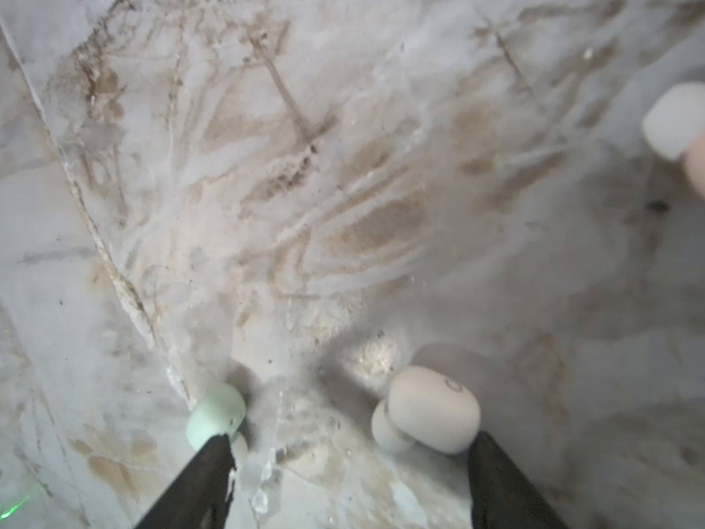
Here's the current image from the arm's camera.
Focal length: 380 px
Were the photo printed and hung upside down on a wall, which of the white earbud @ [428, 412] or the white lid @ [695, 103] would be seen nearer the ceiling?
The white earbud.
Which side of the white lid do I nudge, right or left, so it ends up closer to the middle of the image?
Right.
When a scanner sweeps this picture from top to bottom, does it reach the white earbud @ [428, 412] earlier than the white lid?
No.
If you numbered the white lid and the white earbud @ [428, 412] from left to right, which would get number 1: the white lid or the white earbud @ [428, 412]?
The white earbud.
